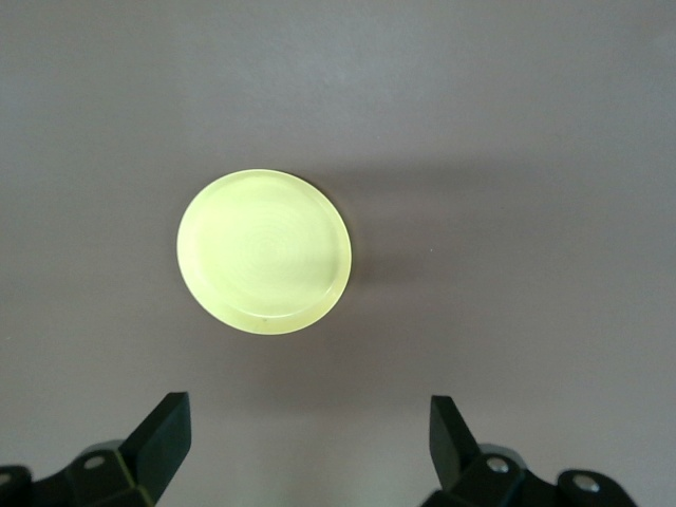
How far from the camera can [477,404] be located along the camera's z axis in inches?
19.99

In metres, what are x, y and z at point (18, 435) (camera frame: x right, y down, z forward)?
(-0.431, 0.242, 0.543)

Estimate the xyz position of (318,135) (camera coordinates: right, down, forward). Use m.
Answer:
(-0.023, -0.121, 0.415)

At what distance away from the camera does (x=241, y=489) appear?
0.562 m

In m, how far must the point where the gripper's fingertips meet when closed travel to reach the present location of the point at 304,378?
0.354

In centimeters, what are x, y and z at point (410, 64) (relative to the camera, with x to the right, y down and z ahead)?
(6.7, -18.3, 39.2)

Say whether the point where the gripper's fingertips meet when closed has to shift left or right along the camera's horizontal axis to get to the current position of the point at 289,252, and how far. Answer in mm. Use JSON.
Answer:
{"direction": "left", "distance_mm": 45}

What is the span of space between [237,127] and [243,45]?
0.249ft

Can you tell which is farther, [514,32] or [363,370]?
[363,370]

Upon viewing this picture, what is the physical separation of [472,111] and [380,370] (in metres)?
0.309

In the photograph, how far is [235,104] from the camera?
16.03 inches

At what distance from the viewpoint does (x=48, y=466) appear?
0.558 m

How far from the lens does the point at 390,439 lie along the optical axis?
0.529 meters

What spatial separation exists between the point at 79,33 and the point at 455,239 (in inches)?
16.87

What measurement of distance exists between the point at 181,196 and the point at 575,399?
525mm

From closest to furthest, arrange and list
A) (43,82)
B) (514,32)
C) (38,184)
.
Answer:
(514,32) → (43,82) → (38,184)

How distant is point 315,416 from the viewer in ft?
1.710

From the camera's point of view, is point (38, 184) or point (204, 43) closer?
point (204, 43)

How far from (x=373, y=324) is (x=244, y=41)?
1.073ft

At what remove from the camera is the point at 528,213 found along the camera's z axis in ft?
1.421

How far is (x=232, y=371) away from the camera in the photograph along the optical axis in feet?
1.652

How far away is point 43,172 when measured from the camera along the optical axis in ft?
1.422

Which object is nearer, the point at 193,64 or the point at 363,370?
the point at 193,64

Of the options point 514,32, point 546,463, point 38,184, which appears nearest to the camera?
point 514,32

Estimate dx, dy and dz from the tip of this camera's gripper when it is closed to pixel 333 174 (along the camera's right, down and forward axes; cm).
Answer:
(0.3, -14.4, 26.3)

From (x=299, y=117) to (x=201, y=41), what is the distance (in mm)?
116

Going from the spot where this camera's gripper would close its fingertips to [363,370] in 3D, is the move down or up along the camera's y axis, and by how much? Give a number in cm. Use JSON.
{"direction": "down", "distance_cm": 8.0}
